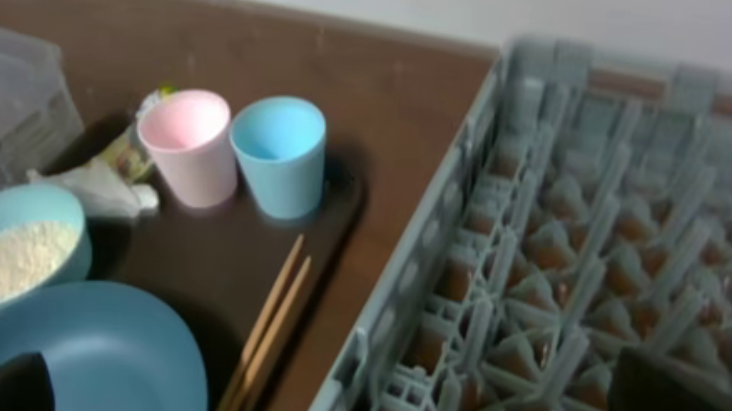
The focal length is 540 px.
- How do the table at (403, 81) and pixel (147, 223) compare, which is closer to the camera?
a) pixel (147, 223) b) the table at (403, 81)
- a
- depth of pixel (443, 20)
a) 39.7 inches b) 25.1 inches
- b
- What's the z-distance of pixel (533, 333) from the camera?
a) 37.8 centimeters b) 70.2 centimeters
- a
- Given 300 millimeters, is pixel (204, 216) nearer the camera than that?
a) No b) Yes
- a
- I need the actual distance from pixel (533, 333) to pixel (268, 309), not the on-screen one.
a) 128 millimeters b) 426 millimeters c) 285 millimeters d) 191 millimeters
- d
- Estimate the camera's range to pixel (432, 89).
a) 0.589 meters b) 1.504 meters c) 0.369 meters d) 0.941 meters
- a
